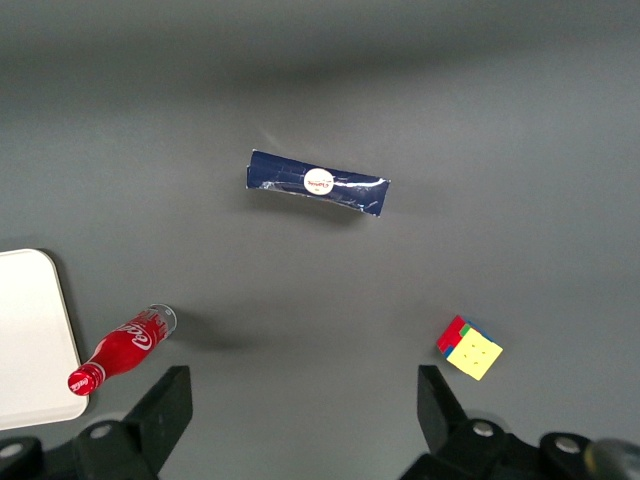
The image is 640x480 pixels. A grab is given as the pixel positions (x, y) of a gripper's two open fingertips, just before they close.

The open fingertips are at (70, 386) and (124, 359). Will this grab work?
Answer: Yes

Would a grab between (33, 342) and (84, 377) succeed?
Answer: No

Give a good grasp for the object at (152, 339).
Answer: [[74, 349], [121, 387]]

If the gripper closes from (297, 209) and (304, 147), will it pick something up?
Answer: Yes

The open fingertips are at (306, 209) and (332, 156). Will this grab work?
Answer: Yes

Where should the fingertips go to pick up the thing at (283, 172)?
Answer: [[312, 207], [323, 158]]

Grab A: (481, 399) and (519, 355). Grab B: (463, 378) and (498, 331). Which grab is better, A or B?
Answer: B

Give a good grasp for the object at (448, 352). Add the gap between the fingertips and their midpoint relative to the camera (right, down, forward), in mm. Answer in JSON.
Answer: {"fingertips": [[451, 367], [481, 322]], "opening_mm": 79, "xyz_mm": [205, 152, 555]}

